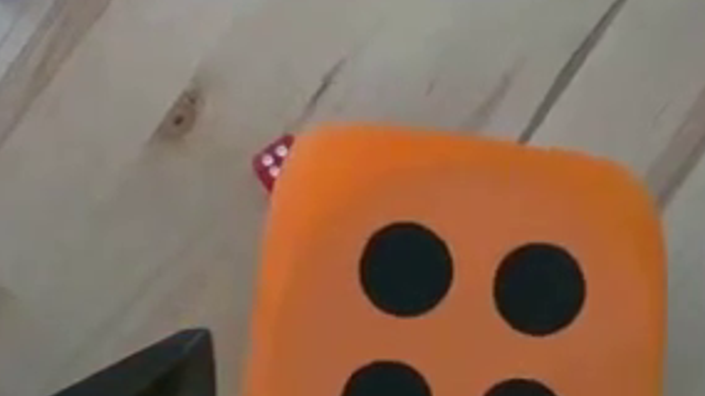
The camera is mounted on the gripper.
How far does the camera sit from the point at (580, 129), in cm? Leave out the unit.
22.5
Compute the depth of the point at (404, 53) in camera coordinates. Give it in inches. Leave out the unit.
9.0
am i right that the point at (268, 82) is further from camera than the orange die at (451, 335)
Yes
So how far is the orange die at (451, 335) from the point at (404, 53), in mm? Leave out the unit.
105
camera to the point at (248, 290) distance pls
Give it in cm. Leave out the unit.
22.7
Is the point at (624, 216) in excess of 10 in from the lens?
No
